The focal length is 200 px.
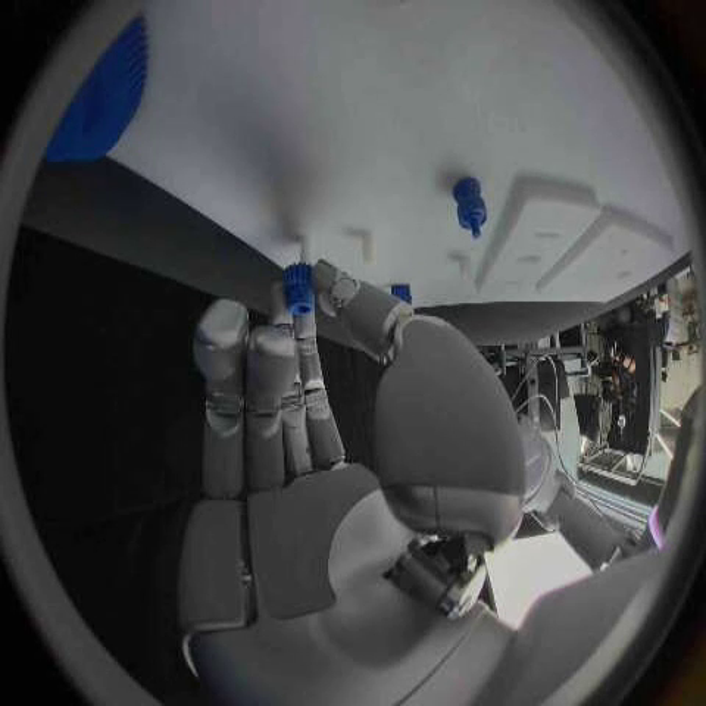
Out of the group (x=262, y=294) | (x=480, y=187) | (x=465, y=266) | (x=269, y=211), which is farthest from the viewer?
(x=262, y=294)

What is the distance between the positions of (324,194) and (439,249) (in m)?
0.084

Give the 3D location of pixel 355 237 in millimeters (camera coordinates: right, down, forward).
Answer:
(4, -58, 119)

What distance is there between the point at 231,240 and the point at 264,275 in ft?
0.185

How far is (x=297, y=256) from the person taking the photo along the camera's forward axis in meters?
0.139

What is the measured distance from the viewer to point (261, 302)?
0.796ft

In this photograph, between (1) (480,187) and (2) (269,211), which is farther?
(2) (269,211)

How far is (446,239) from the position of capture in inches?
4.40

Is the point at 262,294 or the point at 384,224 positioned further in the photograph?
the point at 262,294

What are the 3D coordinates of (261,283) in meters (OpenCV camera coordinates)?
(-0.092, -0.057, 0.193)

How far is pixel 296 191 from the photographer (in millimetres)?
83

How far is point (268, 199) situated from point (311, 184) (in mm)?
24

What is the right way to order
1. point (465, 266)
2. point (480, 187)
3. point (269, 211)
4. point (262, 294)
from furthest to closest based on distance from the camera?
point (262, 294) > point (465, 266) > point (269, 211) > point (480, 187)

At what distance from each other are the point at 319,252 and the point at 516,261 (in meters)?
0.146

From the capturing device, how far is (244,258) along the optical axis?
5.73 inches

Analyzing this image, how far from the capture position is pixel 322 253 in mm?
137

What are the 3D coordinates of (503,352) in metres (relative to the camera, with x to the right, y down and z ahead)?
(0.868, 0.008, 0.908)

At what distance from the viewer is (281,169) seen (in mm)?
70

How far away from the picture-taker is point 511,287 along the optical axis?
15.3 cm

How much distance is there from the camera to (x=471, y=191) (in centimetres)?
6.7

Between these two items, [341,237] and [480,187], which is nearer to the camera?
[480,187]

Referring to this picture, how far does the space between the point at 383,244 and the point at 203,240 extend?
131mm
